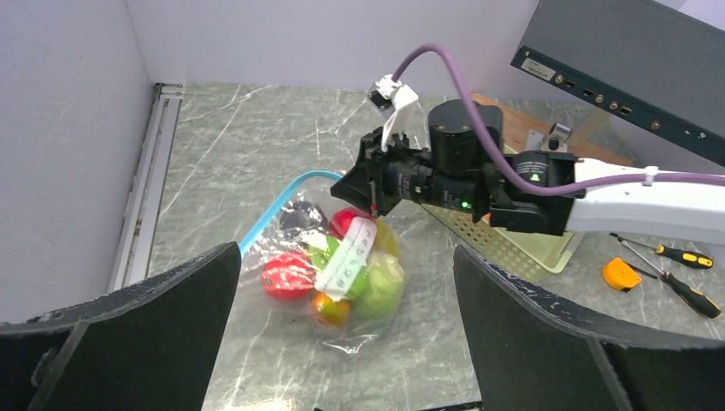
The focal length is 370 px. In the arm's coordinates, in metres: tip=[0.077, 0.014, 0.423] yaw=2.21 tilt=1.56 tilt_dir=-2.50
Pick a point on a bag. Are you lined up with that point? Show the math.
Bag: at (323, 273)
Going straight down, the gripper lands: below the picture
Error right in the picture ≈ 0.013 m
Error up in the picture ≈ 0.138 m
Picture right, in the arm's axes = (cos(yaw), sin(yaw)) = (cos(2.21), sin(2.21)) = (-0.597, 0.803)
Picture up, in the arm's axes = (-sin(yaw), cos(yaw)) = (-0.803, -0.597)
Move = error right × picture right + error up × picture up = 0.013 × (-0.597, 0.803) + 0.138 × (-0.803, -0.597) = (-0.119, -0.072) m
Goal = tip + move = (0.077, 0.014) + (-0.119, -0.072) = (-0.042, -0.058) m
Length of the move = √((-0.119)² + (-0.072)²) = 0.139 m
Lined up (within 0.02 m)? 0.139 ≥ 0.02, so no
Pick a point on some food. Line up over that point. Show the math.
Food: at (288, 273)
Going straight down, the gripper lands: below the picture
Error right in the picture ≈ -0.030 m
Error up in the picture ≈ 0.143 m
Picture right, in the arm's axes = (cos(yaw), sin(yaw)) = (cos(2.21), sin(2.21)) = (-0.597, 0.803)
Picture up, in the arm's axes = (-sin(yaw), cos(yaw)) = (-0.803, -0.597)
Move = error right × picture right + error up × picture up = -0.030 × (-0.597, 0.803) + 0.143 × (-0.803, -0.597) = (-0.097, -0.109) m
Goal = tip + move = (0.077, 0.014) + (-0.097, -0.109) = (-0.020, -0.095) m
Length of the move = √((-0.097)² + (-0.109)²) = 0.146 m
Lined up before the move (within 0.02 m)? 0.146 ≥ 0.02, so no
